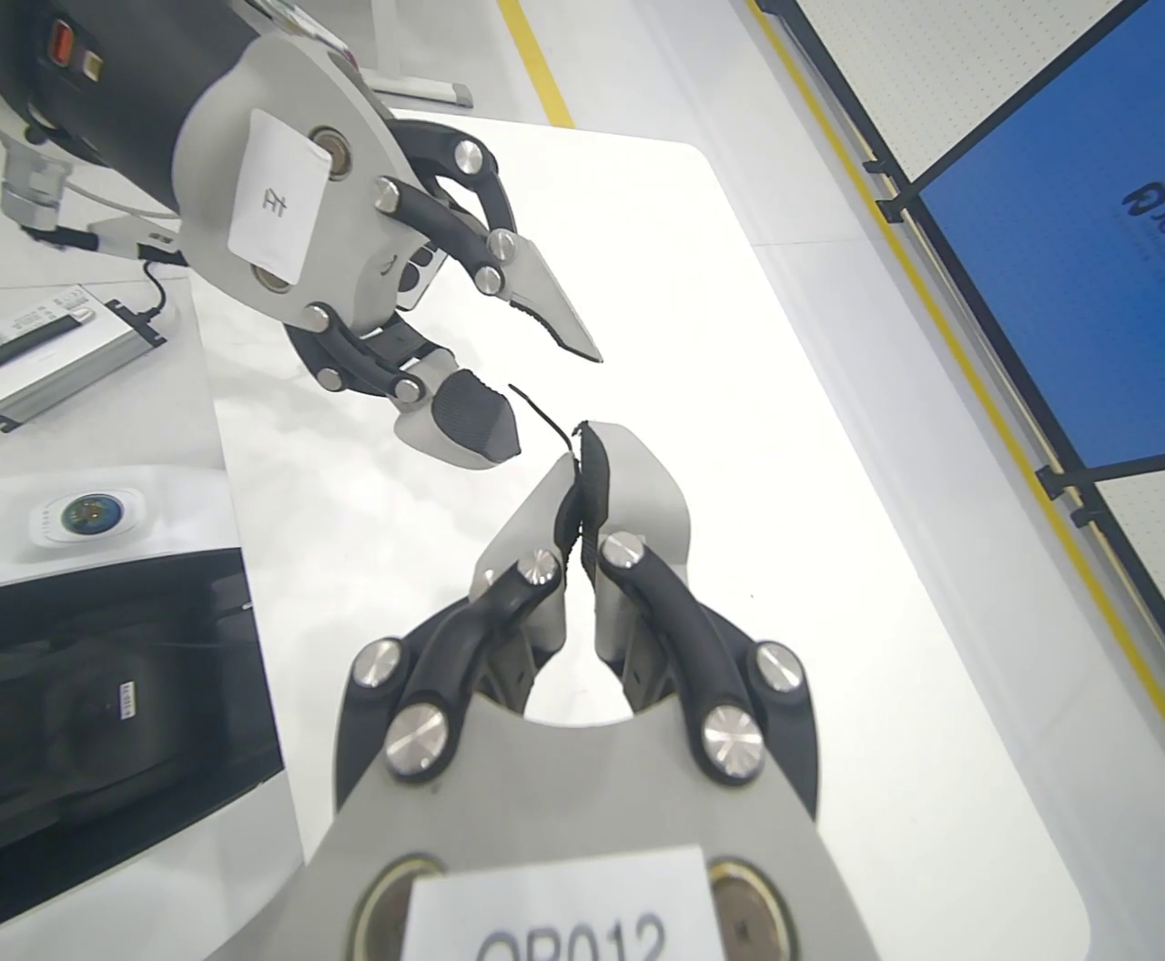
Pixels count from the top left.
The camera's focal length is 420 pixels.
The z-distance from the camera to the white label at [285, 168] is 11 cm.
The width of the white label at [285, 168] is 2 cm.
